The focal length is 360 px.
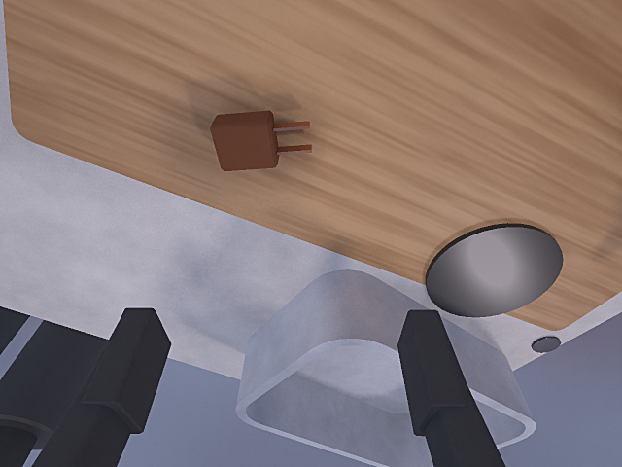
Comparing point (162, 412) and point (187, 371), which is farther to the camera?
point (162, 412)

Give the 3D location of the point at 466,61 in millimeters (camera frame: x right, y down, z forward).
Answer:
(72, -79, 167)

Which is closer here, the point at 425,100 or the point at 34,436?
the point at 425,100

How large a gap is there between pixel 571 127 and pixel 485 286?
0.117 metres

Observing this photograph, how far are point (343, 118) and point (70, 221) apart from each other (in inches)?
7.30

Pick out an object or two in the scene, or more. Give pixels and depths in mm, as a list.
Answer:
- coin (545, 343): 303 mm
- bin (361, 380): 346 mm
- coaster (494, 269): 247 mm
- charger (252, 140): 177 mm

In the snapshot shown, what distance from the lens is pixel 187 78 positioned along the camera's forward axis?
17.5cm

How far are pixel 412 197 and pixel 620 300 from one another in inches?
7.59

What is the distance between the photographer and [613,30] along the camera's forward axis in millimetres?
158

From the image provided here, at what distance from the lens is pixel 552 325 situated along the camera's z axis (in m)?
0.290

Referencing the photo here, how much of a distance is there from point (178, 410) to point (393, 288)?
2.043 metres

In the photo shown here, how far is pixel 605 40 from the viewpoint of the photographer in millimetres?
161

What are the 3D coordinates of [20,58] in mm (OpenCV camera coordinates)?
(-137, -82, 171)

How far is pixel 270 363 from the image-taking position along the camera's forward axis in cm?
25.4

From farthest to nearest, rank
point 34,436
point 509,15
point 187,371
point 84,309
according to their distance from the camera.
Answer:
1. point 187,371
2. point 34,436
3. point 84,309
4. point 509,15

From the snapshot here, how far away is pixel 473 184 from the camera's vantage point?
0.685 ft

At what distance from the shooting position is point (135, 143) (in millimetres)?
197

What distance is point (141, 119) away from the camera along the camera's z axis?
0.188 meters
